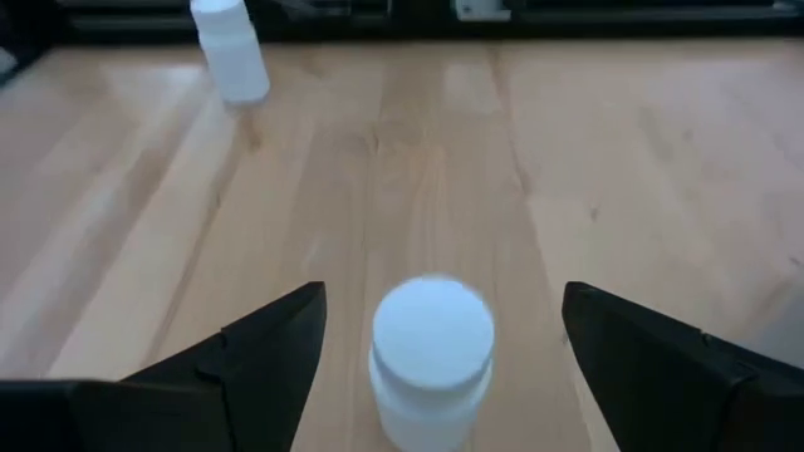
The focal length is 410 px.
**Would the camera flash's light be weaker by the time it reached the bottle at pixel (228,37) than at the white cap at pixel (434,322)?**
Yes

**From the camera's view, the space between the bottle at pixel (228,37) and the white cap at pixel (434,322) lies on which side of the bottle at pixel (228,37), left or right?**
Right

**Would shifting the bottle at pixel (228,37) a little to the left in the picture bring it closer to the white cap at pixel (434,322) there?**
No

